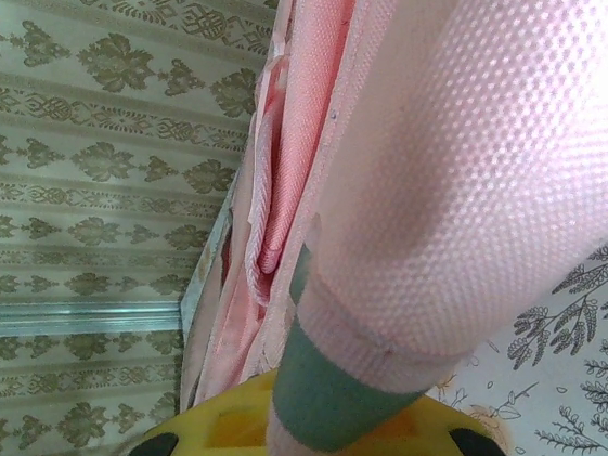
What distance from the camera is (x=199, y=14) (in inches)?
16.48

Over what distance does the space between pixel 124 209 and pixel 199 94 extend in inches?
8.69

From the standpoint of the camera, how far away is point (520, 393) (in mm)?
192

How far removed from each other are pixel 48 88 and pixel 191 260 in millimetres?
370

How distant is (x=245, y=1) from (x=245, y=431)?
0.436 metres

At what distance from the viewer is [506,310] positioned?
0.052m

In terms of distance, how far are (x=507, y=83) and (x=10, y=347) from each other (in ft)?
2.807

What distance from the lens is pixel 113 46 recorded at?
0.423 m

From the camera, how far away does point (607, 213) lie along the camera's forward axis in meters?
0.047

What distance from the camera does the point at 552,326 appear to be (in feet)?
0.595

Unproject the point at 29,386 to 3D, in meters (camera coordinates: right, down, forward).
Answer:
(-0.440, 0.254, 0.676)

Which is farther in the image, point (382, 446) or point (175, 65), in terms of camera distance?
point (175, 65)

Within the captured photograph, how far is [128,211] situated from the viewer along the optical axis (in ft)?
2.005

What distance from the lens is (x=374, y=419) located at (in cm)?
5.6

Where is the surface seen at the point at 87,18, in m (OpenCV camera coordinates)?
(-0.206, -0.198, 0.397)

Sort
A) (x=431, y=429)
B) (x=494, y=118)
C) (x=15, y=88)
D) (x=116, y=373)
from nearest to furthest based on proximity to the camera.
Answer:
(x=494, y=118), (x=431, y=429), (x=15, y=88), (x=116, y=373)

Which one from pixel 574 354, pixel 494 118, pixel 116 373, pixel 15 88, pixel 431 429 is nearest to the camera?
pixel 494 118

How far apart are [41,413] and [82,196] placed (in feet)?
1.194

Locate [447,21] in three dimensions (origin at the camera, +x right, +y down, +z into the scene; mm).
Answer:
(16, -23, 45)

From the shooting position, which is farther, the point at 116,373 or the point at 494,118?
the point at 116,373

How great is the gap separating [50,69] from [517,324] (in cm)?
47.2

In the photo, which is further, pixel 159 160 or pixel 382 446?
pixel 159 160

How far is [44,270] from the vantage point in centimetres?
66.7
